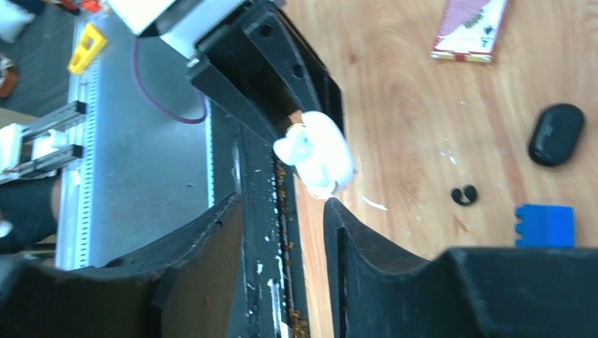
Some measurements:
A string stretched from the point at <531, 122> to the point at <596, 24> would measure 11.8 centimeters.
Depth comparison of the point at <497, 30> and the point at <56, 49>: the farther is the point at <56, 49>.
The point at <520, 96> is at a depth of 36.5 centimeters.
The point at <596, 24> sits 34.4 centimeters from the camera.
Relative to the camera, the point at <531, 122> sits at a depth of 35.6 centimeters.
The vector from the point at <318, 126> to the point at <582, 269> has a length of 17.3 centimeters.
